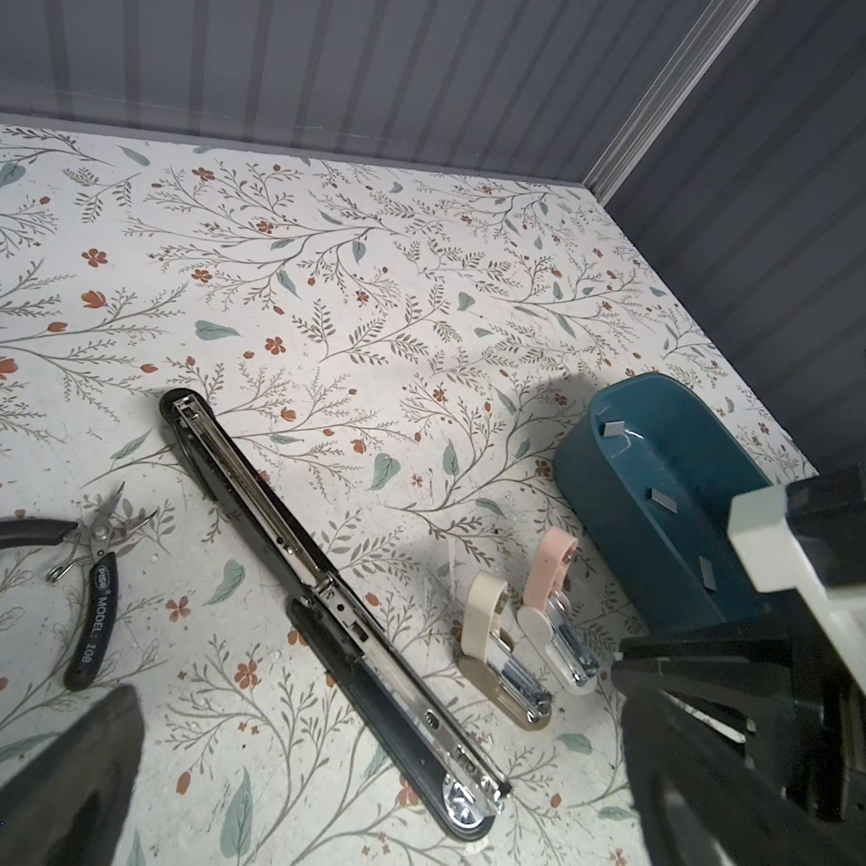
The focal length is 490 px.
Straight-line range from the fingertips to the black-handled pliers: 22.1 centimeters.
